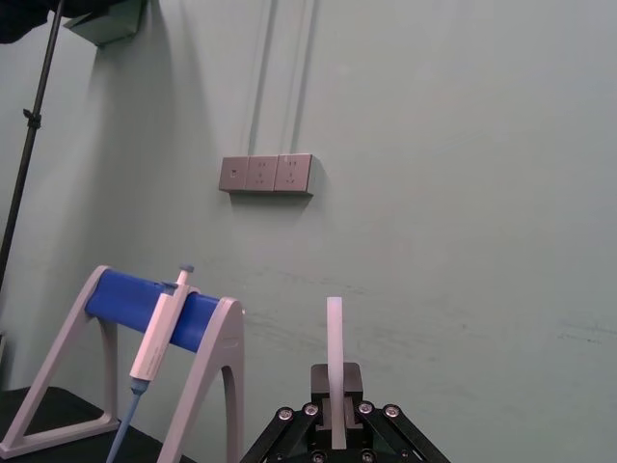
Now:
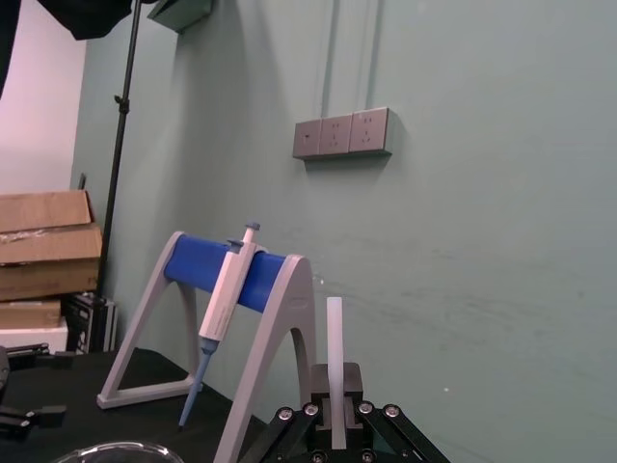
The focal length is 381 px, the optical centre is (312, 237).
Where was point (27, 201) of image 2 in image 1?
out of view
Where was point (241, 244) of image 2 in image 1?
[175, 286]
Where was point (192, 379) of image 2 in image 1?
[109, 418]
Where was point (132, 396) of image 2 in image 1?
[40, 442]
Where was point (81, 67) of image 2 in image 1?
out of view
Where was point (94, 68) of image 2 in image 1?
out of view
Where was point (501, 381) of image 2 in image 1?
[403, 402]
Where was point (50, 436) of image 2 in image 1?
out of view
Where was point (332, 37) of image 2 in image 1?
[261, 80]
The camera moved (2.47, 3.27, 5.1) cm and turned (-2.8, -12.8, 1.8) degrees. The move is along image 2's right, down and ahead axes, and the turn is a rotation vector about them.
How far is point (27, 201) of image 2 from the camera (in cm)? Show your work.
In image 1: out of view, so can't triangulate
Estimated depth ≈ 158.4 cm
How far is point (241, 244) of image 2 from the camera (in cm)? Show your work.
In image 1: (175, 286)
Lens distortion: small
Without the rotation = (175, 286) rotated by (2.8, 12.8, -1.8) degrees = (267, 268)
Parallax in x = 267 − 241 = 26 px
Pixels from centre = 267 − 312 = -45 px
Depth = (focal length × move right − pixels from centre × move ahead) ÷ parallax = (381 × 2.47 − (-45) × 5.1) ÷ 26 = (941.07 − (-229.5)) ÷ 26 = 1170.57 ÷ 26 = 45.0 cm
